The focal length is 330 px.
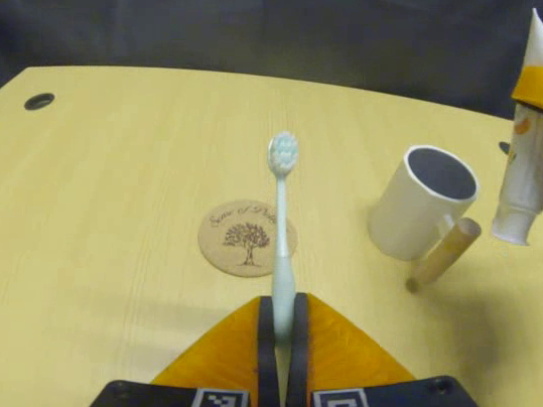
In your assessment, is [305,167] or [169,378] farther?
[305,167]

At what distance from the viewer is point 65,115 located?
43.0 cm

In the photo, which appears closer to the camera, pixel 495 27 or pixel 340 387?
pixel 340 387

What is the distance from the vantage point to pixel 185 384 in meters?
0.083

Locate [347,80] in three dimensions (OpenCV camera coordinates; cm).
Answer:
(17.5, -32.2, 68.2)

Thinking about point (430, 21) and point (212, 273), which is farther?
point (430, 21)

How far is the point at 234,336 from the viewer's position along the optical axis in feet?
0.383

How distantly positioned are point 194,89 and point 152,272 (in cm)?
41.0

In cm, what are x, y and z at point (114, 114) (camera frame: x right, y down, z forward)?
(-24.8, -15.1, 44.4)

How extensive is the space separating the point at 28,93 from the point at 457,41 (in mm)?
942

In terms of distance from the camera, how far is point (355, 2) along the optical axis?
535 millimetres

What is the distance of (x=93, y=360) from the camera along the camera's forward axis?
7.69 inches

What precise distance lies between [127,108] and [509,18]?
2.801ft

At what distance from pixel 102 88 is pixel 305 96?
1.280ft

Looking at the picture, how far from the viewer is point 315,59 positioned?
25.66 inches

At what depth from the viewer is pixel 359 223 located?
349 mm

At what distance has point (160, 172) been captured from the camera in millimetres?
362
